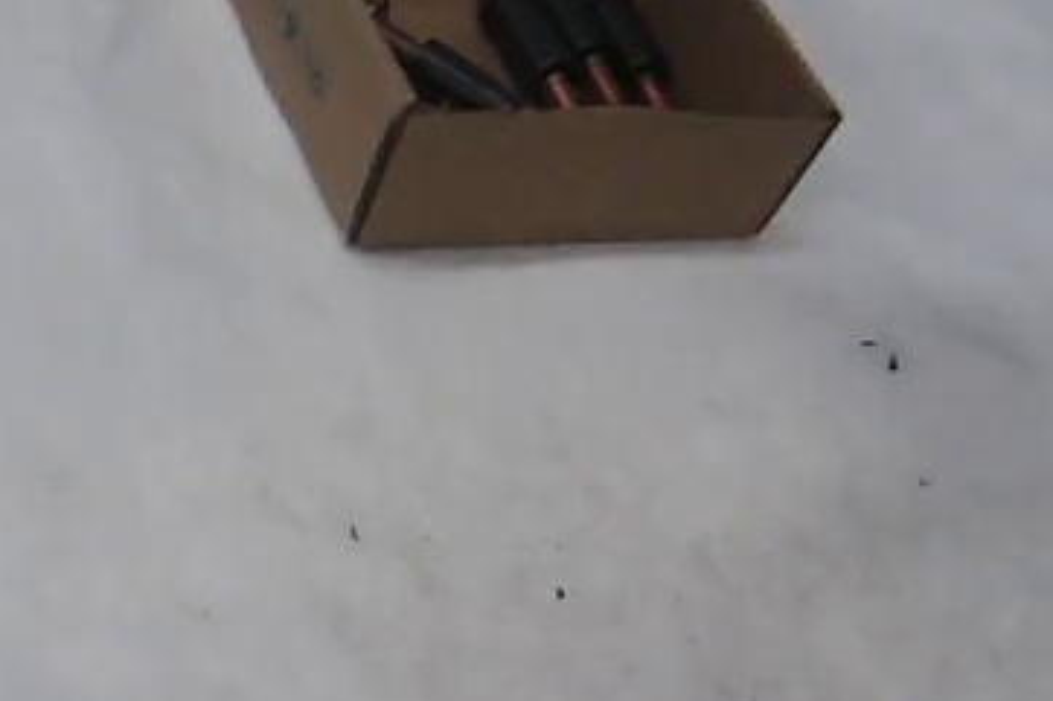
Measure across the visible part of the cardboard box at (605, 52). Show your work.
True size ≈ 16.0 cm
Endpoints: (254, 52), (795, 52)
Size in the image = 795 − 254 = 541 px
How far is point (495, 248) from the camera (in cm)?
40.4
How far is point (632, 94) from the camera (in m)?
0.47
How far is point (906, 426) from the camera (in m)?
0.42
